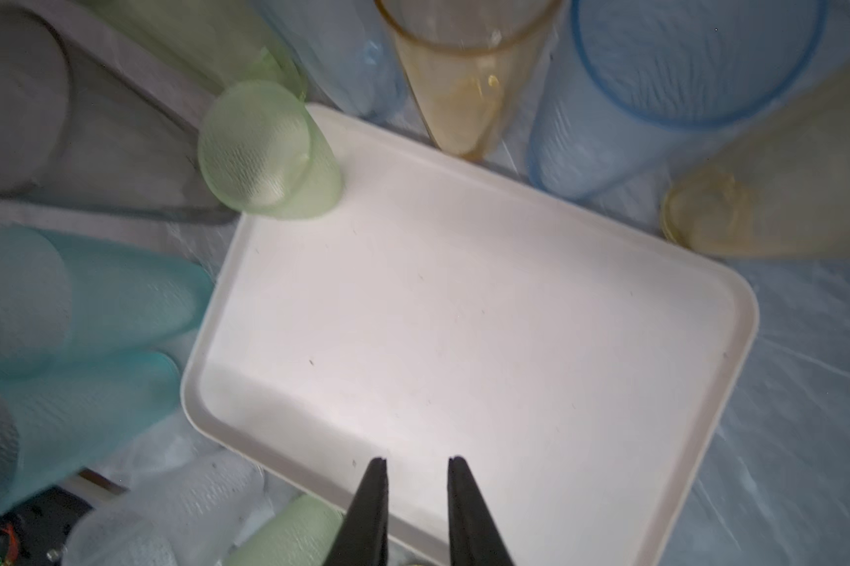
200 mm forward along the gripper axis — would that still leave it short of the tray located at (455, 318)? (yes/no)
no

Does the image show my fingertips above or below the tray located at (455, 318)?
below

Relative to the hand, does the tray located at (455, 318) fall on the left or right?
right

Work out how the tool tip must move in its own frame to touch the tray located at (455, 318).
right 28 mm / down 51 mm / forward 160 mm

